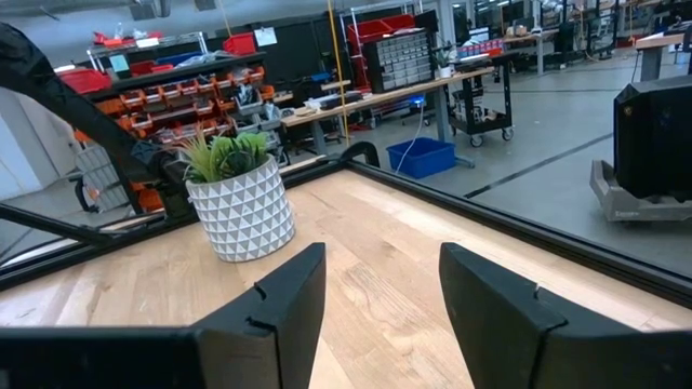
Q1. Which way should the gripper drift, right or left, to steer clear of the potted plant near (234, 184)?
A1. Right.

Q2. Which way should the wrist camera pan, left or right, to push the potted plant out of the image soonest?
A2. Right.

